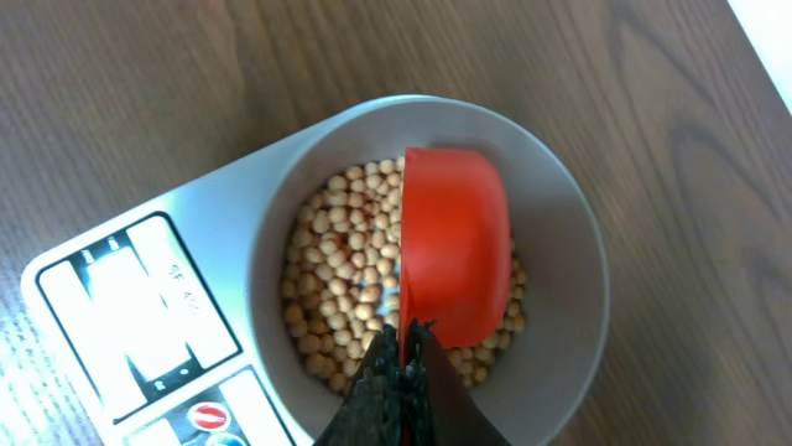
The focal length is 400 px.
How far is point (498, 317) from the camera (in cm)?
10.8
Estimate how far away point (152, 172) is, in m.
0.185
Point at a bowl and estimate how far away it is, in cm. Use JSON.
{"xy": [529, 395], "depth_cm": 14.2}
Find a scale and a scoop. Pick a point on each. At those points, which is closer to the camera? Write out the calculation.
Scale: pixel (136, 296), depth: about 16.0 cm
Scoop: pixel (454, 209), depth: about 10.6 cm
Comparison: 10.6 < 16.0
Answer: scoop
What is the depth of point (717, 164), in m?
0.274
